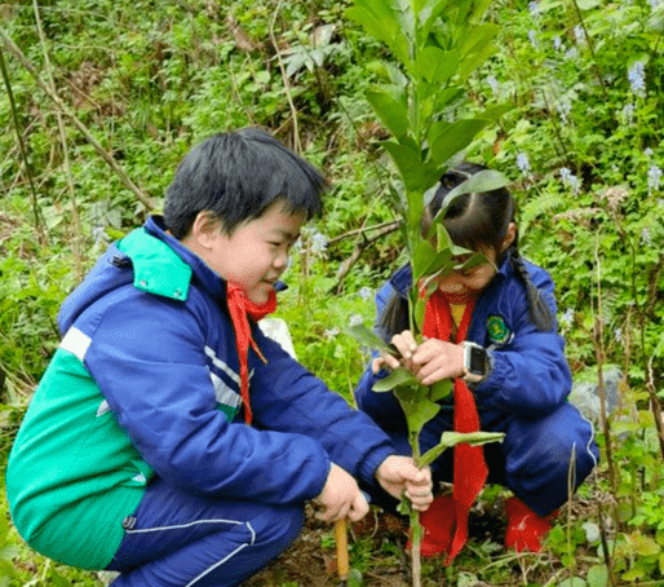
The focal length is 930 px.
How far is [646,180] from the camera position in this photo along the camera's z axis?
170 inches

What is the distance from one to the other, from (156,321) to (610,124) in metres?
3.17

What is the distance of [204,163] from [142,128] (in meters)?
4.68

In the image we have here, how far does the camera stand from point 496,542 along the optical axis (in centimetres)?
293

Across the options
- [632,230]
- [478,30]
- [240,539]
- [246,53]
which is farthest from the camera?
[246,53]

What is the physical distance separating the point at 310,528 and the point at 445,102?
1659 millimetres

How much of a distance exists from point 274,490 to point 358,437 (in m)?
0.38

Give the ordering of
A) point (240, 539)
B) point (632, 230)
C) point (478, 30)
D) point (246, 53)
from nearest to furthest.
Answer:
1. point (478, 30)
2. point (240, 539)
3. point (632, 230)
4. point (246, 53)

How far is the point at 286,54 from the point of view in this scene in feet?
21.6

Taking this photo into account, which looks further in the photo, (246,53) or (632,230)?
(246,53)

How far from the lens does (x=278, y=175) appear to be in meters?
2.43

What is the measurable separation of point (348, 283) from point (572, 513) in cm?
203

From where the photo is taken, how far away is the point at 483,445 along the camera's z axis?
2.83m

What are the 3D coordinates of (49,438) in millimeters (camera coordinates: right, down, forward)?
(-720, 373, 2426)

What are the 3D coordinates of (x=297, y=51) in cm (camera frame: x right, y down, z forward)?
(-22, -161, 624)

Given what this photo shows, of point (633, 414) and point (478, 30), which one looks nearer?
point (478, 30)

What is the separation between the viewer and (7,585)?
286cm

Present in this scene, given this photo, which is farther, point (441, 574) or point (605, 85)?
point (605, 85)

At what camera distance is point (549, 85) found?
190 inches

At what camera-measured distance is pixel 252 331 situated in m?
2.69

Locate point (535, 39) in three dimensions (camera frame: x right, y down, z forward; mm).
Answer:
(1115, -1390, 5057)

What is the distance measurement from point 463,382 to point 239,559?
79 cm

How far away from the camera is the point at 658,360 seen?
12.6 feet
